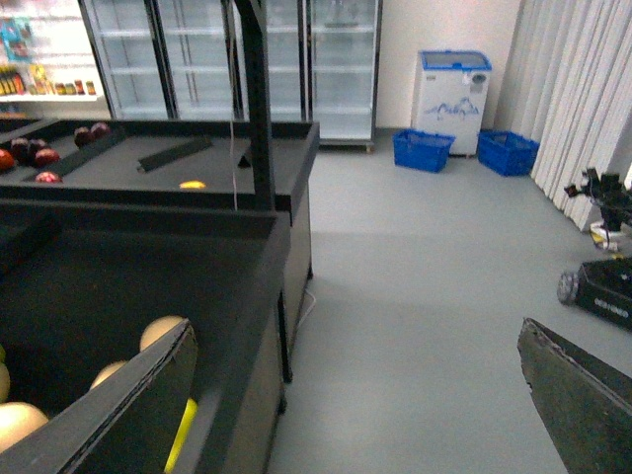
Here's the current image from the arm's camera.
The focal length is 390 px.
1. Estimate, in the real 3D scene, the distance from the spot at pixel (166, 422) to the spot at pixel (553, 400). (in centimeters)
around 8.5 centimeters
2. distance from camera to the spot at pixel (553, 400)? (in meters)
around 0.086 meters
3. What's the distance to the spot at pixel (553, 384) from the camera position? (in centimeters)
around 8.6 centimeters
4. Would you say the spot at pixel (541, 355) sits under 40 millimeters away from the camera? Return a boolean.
false
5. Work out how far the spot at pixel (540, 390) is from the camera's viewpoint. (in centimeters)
around 9.0 centimeters
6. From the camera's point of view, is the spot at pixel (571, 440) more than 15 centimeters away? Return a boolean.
false
